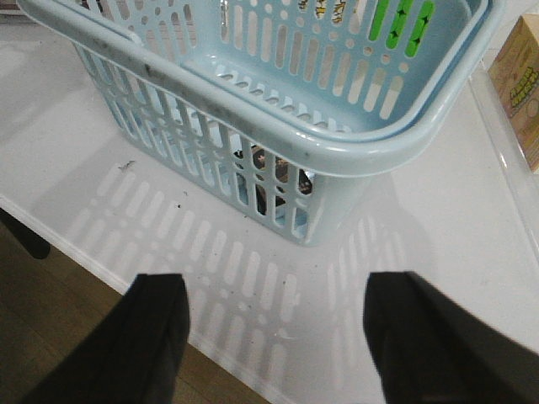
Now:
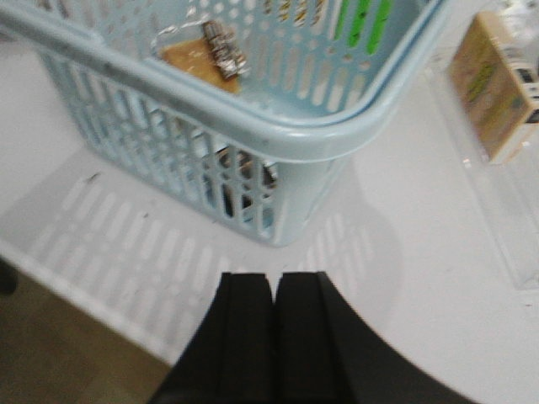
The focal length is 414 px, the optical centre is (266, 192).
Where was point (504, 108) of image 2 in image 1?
out of view
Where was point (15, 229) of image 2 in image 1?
[52, 212]
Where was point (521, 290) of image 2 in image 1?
out of view
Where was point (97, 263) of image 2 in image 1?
[129, 251]
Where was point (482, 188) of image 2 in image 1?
[523, 198]
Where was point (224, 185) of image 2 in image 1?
[258, 185]
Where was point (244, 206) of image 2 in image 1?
[277, 205]
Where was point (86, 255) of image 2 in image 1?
[119, 242]
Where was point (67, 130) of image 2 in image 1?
[104, 115]
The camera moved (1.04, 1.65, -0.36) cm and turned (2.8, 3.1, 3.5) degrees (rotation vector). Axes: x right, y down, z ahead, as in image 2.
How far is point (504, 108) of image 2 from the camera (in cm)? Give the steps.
Same point in image 1: out of view, so can't triangulate
Depth by eye ≈ 42.2 cm
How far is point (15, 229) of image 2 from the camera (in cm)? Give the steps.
Same point in image 1: (52, 212)
Lens distortion: small
Corrected for the turn = (52, 212) rotated by (-2.8, -3.1, -3.5) degrees = (24, 247)
Parallax in y = 247 − 229 = 18 px
Pixels from centre = 247 − 192 = 55 px
Depth = (focal length × move down − pixels from centre × move ahead) / parallax = (414 × 1.65 − 55 × (-0.36)) / 18 = (683.1 − (-19.8)) / 18 = 702.9 / 18 = 39.0 cm
